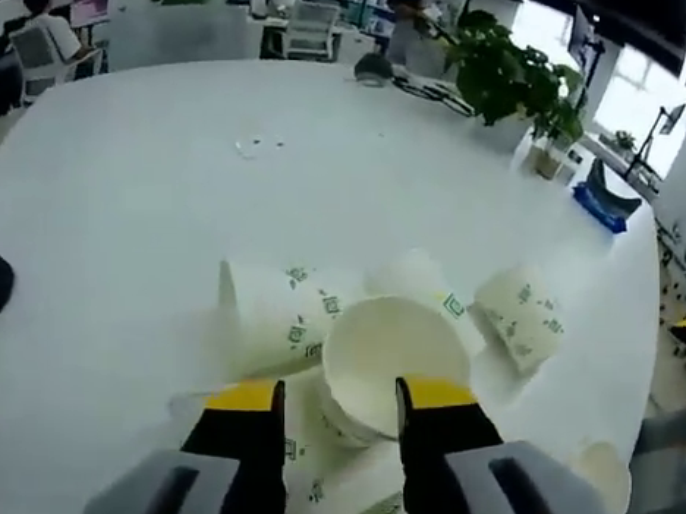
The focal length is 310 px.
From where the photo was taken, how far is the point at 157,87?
1.655 ft

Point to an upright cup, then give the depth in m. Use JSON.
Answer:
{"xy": [377, 360], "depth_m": 0.135}

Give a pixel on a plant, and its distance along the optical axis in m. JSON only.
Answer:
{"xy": [507, 76], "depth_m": 0.491}

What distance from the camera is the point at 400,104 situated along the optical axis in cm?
70.3

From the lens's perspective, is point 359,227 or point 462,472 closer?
point 462,472

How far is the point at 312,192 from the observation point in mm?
342

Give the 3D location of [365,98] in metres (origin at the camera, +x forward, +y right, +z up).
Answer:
(0.667, 0.055, 0.374)

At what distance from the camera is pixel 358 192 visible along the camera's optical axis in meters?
0.363

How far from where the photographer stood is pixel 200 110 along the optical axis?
0.445 m

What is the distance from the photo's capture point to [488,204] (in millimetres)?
427

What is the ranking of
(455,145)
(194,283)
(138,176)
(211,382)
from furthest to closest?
(455,145) → (138,176) → (194,283) → (211,382)

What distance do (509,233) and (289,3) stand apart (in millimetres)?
3918

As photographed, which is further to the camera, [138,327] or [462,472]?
[138,327]

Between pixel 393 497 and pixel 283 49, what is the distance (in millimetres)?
2901

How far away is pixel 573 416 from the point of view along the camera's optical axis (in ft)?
0.658

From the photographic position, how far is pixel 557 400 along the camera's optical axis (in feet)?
0.697

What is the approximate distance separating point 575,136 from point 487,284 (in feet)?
2.039

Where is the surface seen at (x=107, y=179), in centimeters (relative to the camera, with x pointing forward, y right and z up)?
(27.9, -27.6, 8.6)

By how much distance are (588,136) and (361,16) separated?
3.034 meters

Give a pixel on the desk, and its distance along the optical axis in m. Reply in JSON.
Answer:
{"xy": [126, 207], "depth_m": 0.257}
